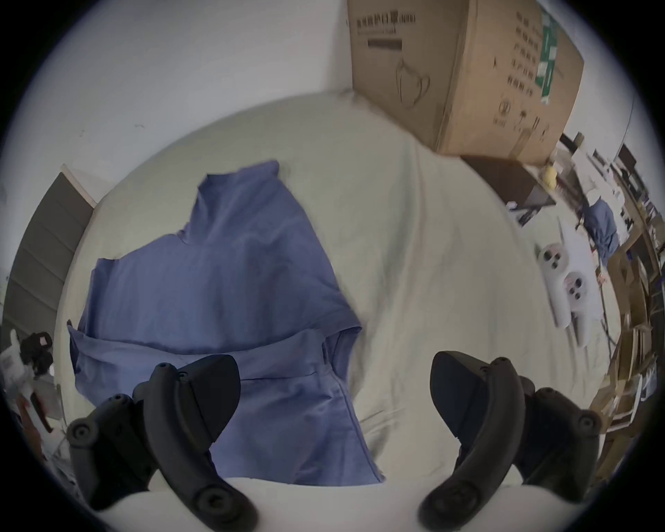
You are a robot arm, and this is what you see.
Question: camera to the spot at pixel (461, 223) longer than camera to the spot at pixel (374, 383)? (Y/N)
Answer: Y.

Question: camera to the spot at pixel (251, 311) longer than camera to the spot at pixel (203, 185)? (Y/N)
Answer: N.

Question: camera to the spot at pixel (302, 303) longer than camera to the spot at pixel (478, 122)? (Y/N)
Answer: N.

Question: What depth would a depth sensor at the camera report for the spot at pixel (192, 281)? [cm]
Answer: Around 21.8 centimetres.

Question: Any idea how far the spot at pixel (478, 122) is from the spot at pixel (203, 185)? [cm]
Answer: Around 53.5 centimetres.

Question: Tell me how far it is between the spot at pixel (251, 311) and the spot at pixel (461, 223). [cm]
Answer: Around 28.9 centimetres.

